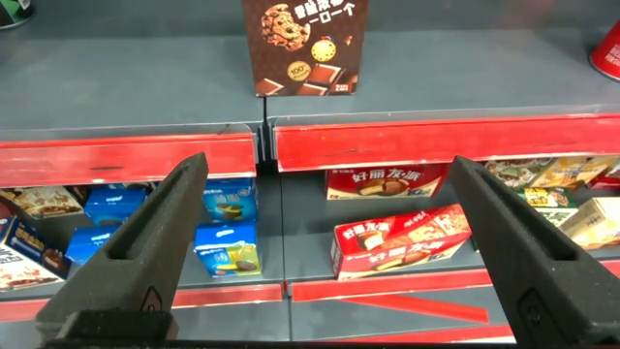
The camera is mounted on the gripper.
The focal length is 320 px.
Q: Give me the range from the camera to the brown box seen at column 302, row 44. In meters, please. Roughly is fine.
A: 0.26
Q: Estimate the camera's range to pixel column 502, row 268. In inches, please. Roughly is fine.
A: 4
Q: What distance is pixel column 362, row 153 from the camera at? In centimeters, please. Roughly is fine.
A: 31
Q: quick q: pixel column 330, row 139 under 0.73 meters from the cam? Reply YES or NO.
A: YES
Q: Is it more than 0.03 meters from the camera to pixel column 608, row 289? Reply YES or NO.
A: YES
